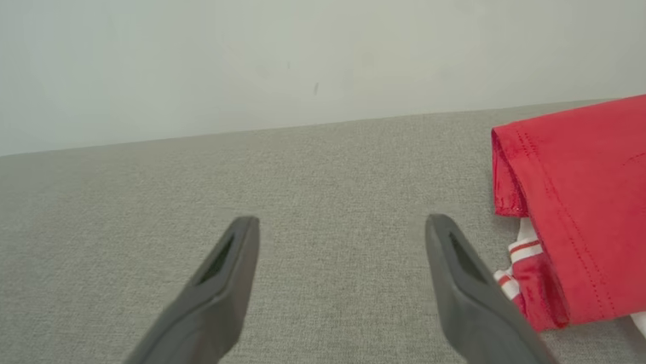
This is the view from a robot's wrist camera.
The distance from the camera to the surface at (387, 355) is 20.3 centimeters.
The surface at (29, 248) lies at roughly 33.5 centimeters from the camera.
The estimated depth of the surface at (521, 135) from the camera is 25.9 centimeters.
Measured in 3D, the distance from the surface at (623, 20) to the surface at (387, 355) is 52.0 centimeters.
